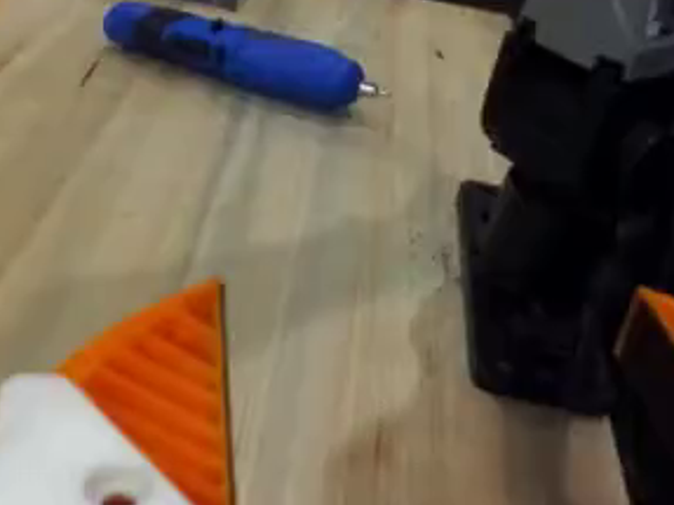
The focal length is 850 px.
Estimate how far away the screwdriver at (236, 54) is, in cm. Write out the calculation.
Real size ≈ 22.6 cm
Edges: (104, 17), (382, 95)
Apparent size = sqrt((382 - 104)^2 + (95 - 17)^2) = 289 px
Distance from the camera = focal length * real size / apparent size = 850 * 22.6 / 289 = 66.5 cm
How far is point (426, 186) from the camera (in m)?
0.584
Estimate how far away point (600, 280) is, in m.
0.434
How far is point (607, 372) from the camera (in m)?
0.427
